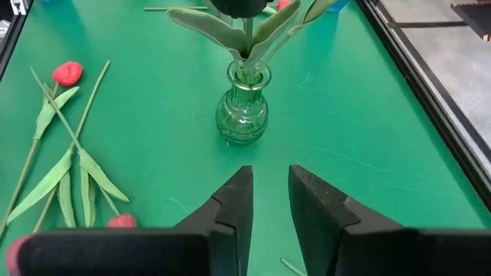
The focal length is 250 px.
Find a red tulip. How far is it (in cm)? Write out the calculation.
Location: (67, 73)
Endpoints: (59, 82), (78, 63)
Size in the image = √((78 − 59)² + (82 − 63)²) = 27 px
Real size ≈ 4.2 cm
Depth = focal length × real size ÷ size in the image = 250 × 4.2 ÷ 27 = 38.9 cm
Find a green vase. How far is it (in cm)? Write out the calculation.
Location: (242, 112)
Endpoints: (219, 102), (268, 108)
Size in the image = √((268 − 219)² + (108 − 102)²) = 49 px
Real size ≈ 6.6 cm
Depth = focal length × real size ÷ size in the image = 250 × 6.6 ÷ 49 = 33.7 cm
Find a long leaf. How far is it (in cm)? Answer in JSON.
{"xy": [87, 162], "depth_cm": 33.0}
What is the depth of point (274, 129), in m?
0.41
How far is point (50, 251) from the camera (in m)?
0.03
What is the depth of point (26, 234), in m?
0.29
